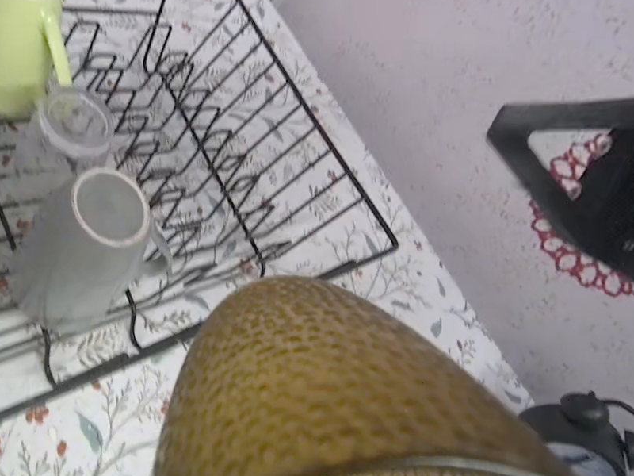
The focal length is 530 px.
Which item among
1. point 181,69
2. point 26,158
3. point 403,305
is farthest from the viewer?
point 403,305

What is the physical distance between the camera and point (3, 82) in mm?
359

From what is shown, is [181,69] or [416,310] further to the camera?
[416,310]

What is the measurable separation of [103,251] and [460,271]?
24.14 inches

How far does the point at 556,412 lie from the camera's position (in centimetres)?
59.1

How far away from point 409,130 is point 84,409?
23.77 inches

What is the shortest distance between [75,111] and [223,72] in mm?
298

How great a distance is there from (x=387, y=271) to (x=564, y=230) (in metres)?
0.385

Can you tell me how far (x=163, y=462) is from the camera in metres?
0.086

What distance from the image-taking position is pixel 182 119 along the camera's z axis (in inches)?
21.52

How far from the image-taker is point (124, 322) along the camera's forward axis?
0.402m

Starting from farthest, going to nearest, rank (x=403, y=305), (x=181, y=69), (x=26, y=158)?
(x=403, y=305) > (x=181, y=69) > (x=26, y=158)

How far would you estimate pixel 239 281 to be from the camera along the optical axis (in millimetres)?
495

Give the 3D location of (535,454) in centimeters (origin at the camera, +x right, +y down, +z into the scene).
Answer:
(2.7, 2.7, 8.5)

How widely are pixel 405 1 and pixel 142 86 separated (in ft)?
1.360

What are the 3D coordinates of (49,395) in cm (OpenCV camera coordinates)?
(-15.5, 8.7, 28.5)

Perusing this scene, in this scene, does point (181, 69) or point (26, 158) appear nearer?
point (26, 158)

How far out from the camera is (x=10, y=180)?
15.31 inches

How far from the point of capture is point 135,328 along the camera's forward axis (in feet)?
1.330

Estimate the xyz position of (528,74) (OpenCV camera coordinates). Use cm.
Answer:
(23.3, -18.3, 71.2)

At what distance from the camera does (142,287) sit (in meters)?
0.425

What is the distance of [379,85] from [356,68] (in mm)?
47
